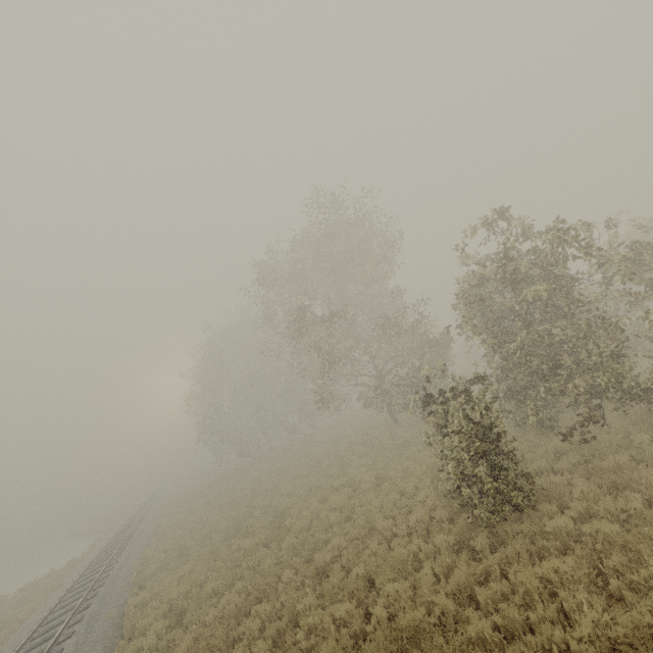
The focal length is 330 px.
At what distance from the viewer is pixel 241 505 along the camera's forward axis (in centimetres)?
2058

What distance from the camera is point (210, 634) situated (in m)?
8.48

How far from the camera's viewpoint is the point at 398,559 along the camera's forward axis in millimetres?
7883

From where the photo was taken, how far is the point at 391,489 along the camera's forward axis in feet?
41.6

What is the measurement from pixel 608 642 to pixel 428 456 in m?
10.7

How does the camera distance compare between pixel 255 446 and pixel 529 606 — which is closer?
pixel 529 606

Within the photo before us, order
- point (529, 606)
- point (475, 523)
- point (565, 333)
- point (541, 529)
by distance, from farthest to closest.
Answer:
point (565, 333) > point (475, 523) > point (541, 529) > point (529, 606)

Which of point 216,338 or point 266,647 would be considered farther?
point 216,338

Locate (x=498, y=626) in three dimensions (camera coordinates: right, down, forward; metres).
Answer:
(3.06, 5.35, 5.81)

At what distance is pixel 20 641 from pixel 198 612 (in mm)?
9859

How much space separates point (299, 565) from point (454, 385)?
7.38m

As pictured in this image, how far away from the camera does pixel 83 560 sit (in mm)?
24891

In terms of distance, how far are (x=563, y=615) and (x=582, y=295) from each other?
322 inches

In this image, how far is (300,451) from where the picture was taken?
31.2 metres

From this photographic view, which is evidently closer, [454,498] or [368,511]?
[454,498]

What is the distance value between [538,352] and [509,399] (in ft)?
10.6

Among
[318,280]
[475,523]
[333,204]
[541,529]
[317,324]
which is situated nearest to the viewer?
[541,529]

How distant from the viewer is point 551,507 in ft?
25.2

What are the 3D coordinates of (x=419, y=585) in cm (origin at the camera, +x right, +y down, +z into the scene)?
(198, 548, 692)

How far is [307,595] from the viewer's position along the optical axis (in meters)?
8.19

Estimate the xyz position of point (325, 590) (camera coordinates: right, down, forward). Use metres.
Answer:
(-0.01, 6.54, 8.10)

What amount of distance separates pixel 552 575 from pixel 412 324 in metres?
15.2
